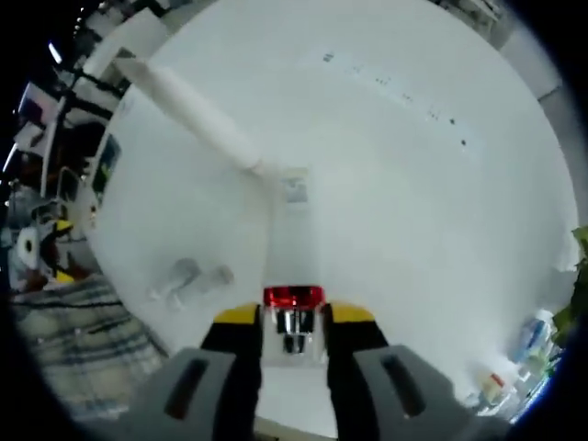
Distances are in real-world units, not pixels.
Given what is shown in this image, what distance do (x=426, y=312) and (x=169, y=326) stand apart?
1.315 ft

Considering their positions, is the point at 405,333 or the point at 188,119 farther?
the point at 405,333

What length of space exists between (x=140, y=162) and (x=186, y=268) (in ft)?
0.717

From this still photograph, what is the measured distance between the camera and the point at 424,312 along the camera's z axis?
0.610 feet

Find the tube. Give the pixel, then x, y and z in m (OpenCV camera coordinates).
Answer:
(193, 106), at (-0.050, -0.056, 0.073)

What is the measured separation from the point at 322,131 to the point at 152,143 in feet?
0.918

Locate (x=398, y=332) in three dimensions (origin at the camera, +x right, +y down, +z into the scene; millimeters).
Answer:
(135, 147, 192)

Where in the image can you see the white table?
(413, 211)

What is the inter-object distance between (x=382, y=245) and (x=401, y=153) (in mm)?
109

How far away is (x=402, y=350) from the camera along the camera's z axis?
0.170 ft

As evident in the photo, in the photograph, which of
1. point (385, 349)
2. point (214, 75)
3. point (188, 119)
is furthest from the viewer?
point (214, 75)

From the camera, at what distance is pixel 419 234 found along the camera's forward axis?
0.188 metres

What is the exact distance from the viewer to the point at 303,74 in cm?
20.6

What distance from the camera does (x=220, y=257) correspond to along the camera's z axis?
0.732ft

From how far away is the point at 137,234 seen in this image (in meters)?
0.249

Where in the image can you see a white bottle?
(287, 241)

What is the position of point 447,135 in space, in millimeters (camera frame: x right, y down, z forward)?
(205, -112, 178)

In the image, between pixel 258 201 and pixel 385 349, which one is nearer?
pixel 385 349

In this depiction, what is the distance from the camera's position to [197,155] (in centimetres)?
22.8

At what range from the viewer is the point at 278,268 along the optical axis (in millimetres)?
211
